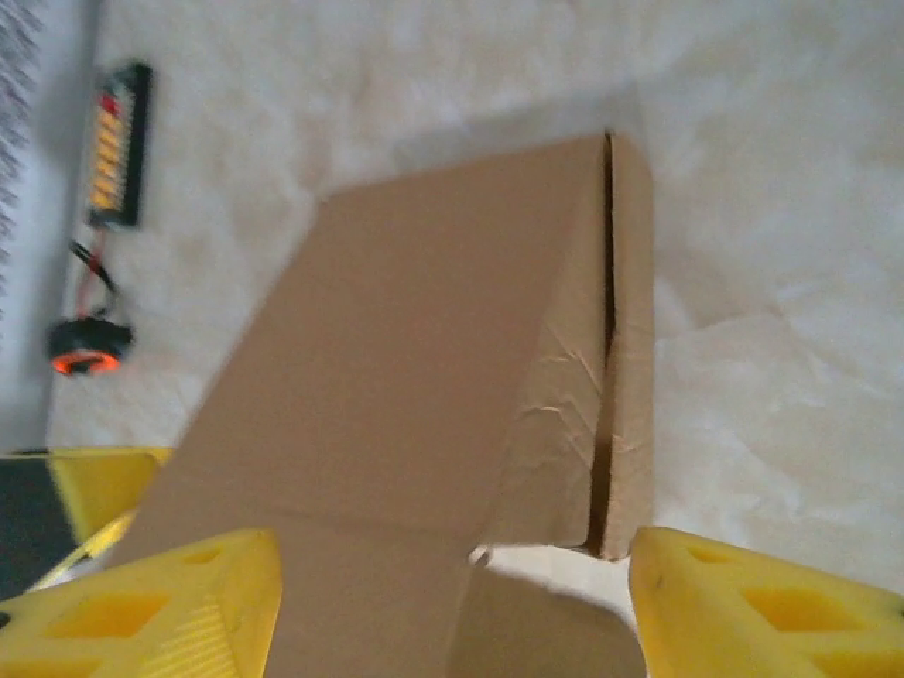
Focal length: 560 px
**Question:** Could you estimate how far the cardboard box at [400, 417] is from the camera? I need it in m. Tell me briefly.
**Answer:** Its depth is about 0.168 m.

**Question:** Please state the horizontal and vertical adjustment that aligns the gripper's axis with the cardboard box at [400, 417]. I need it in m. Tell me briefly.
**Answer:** Go 0.016 m to the left and 0.020 m down.

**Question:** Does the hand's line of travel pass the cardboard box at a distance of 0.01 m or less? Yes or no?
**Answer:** No.

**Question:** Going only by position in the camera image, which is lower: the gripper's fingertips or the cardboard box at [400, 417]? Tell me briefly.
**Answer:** The gripper's fingertips are lower in the camera image.

